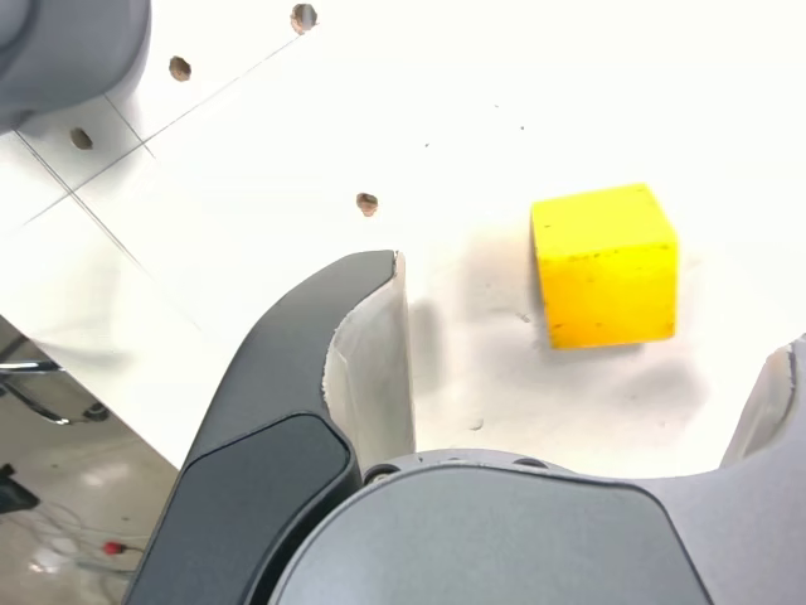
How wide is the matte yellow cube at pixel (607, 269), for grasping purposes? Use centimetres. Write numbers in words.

Four centimetres

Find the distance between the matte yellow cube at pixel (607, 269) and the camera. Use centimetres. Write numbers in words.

Sixteen centimetres

